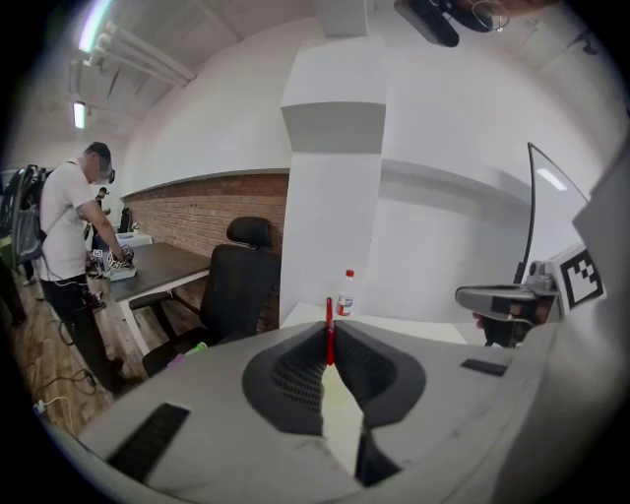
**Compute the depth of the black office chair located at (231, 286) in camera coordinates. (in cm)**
About 76.4 centimetres.

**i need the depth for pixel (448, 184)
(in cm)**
61.1 centimetres or so.

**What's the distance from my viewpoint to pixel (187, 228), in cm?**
109.7 centimetres or so.

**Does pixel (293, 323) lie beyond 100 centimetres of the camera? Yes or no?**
no

